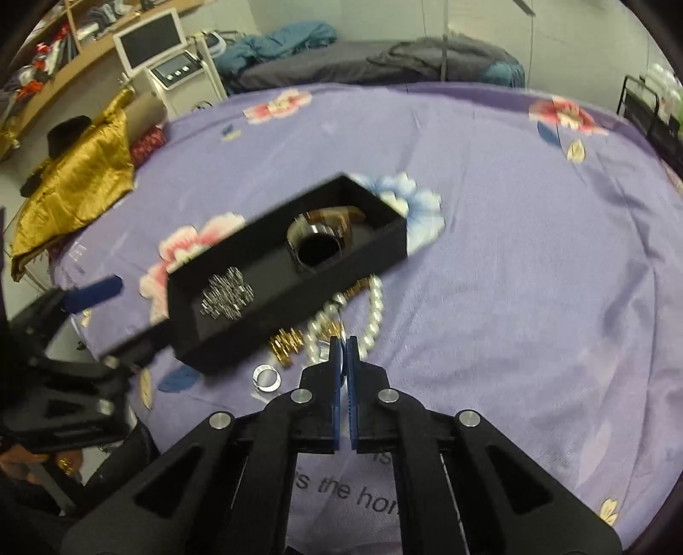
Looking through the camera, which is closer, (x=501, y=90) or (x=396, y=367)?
(x=396, y=367)

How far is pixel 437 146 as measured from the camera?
0.300 metres

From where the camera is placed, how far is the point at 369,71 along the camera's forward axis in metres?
0.668

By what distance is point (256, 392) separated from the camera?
0.573ft

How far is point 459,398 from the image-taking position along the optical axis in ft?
0.452

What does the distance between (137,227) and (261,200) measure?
24.4 cm

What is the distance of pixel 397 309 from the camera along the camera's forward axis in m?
0.184

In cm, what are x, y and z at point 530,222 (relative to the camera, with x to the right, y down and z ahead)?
(18.0, -5.2, 19.8)

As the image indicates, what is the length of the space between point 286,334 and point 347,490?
12.0 cm

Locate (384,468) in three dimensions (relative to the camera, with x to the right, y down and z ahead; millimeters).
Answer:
(26, 114, 125)

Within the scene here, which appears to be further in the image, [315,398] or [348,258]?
[348,258]

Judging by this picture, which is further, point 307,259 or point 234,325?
point 307,259

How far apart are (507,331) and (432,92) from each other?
46.8 centimetres

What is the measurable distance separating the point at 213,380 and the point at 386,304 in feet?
0.497

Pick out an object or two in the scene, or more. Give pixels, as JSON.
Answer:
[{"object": "silver ring", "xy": [267, 378]}]

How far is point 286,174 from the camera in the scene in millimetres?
330

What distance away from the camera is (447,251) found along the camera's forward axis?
203 millimetres

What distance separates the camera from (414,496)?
0.131 ft
